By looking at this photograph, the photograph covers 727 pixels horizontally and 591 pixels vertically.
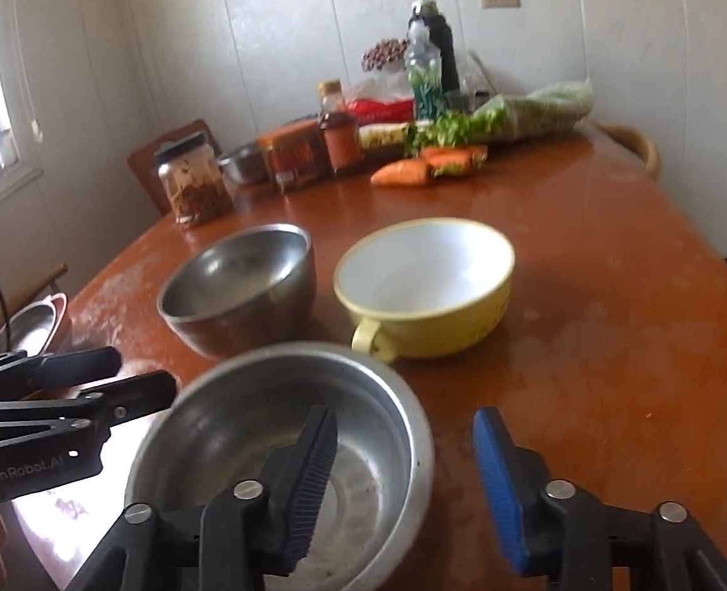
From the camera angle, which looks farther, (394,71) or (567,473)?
(394,71)

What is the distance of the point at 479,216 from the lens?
373 millimetres

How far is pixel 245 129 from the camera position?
1341 millimetres

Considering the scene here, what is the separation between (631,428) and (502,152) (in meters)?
0.484

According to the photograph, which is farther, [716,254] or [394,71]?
[394,71]

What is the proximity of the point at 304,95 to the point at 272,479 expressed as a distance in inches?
53.93

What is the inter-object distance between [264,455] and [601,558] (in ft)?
0.590

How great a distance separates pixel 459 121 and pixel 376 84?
1.082 feet

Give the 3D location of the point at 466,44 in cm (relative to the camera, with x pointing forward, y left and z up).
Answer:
(99.2, -29.5, 79.1)

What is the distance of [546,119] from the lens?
544mm

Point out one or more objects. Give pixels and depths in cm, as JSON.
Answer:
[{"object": "shallow steel bowl", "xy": [241, 419], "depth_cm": 19.7}, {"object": "yellow handled bowl", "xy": [429, 288], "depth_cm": 27.3}, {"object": "deep steel bowl", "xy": [241, 282], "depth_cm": 29.0}]

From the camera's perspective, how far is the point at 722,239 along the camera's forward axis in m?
1.057

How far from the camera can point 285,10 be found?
1.034 metres

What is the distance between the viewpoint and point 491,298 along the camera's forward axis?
0.638 ft

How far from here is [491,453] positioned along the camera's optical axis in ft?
0.298

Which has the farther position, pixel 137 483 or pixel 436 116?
pixel 436 116

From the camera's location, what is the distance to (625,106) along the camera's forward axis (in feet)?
3.082

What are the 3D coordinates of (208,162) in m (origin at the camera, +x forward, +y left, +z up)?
(0.542, 0.244, 0.206)
